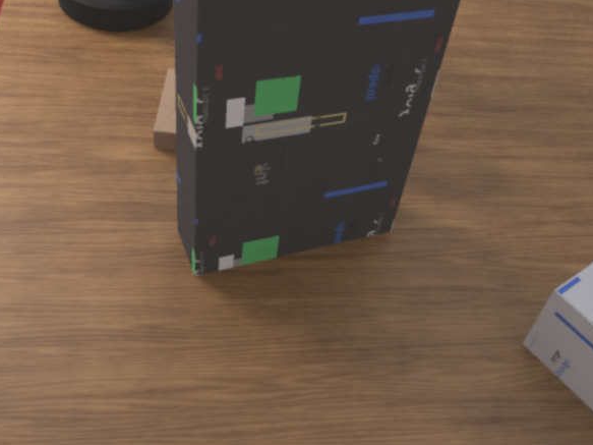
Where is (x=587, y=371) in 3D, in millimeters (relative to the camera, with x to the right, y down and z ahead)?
(226, 115, 560)

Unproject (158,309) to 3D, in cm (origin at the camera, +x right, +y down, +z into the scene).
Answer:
(-11.1, 6.9, 59.6)

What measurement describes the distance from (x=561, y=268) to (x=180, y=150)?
14.36 inches

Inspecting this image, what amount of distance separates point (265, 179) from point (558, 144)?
1.291 feet

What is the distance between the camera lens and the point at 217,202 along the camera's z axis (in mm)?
565

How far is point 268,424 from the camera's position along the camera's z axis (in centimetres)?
53.8

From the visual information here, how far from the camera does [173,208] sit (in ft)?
2.204

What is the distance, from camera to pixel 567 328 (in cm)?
56.0

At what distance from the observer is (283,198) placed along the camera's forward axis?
0.590 metres

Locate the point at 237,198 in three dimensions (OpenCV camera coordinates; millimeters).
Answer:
(-45, -19, 570)

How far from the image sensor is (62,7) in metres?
0.850

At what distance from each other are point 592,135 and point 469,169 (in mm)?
173

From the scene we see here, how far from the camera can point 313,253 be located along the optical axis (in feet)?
2.144

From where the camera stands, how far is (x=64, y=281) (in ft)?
1.984

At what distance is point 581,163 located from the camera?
0.781m
